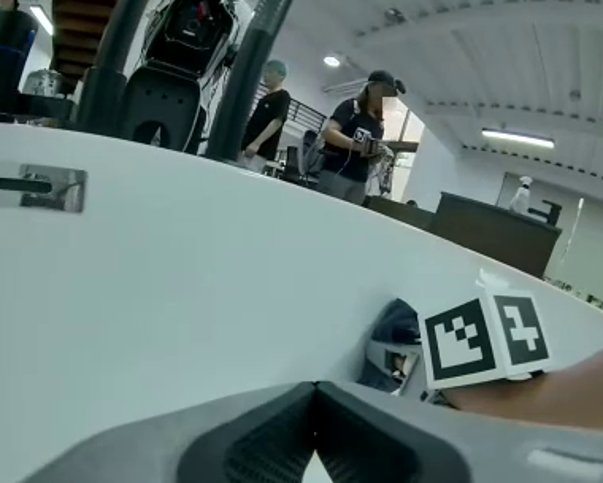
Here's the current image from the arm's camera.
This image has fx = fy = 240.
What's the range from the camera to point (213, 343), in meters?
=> 0.196
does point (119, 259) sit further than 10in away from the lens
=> No.
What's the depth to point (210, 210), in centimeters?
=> 17.9
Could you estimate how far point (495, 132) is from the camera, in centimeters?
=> 307.3
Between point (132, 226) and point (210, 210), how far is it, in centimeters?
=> 5.7
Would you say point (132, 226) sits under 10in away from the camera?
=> Yes.
